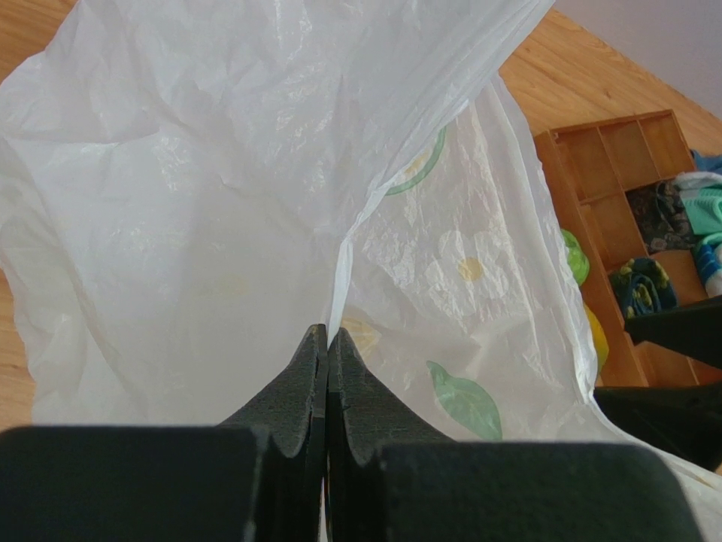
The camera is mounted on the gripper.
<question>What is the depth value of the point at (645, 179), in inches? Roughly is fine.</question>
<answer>25 inches</answer>
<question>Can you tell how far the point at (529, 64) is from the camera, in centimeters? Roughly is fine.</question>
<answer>64 centimeters</answer>
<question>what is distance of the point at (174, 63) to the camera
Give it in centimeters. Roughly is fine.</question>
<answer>21 centimeters</answer>
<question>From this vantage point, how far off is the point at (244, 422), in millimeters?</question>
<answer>78 millimeters</answer>
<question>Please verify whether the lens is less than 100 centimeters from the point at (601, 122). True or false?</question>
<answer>true</answer>
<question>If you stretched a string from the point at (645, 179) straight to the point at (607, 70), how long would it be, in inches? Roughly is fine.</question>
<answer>7 inches</answer>
